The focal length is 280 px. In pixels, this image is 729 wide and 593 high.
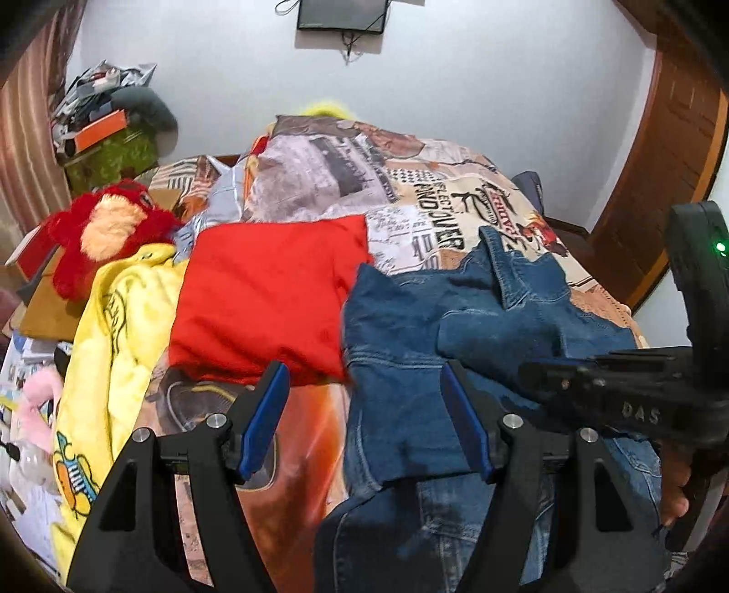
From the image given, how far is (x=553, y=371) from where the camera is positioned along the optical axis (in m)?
0.14

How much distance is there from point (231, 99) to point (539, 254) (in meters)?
1.50

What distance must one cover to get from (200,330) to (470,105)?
1.57m

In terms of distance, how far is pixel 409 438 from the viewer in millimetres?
187

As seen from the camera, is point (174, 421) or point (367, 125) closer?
point (174, 421)

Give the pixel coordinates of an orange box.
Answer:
(98, 129)

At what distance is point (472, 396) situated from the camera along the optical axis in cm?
8.7

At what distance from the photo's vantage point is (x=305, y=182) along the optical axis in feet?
1.62

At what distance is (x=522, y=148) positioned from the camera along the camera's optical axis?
133.8 centimetres

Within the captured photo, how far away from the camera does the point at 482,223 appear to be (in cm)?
45.3

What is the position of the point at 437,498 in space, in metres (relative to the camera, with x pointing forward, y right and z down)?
(0.149, 0.049, 0.139)

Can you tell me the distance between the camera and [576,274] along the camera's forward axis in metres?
0.49

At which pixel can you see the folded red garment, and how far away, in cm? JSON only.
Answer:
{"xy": [264, 296], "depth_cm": 28.8}

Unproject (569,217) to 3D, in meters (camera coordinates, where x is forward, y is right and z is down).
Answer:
(1.711, 1.596, -0.602)

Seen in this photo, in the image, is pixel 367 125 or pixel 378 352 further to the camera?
pixel 367 125

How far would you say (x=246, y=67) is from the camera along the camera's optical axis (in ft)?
3.10

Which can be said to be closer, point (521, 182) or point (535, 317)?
point (535, 317)

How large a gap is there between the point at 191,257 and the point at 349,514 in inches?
12.82

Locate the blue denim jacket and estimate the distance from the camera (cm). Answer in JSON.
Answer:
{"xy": [410, 328], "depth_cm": 26.3}

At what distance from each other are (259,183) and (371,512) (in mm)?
536

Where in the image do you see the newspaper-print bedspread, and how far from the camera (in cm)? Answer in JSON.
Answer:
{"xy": [410, 182], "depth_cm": 62.0}
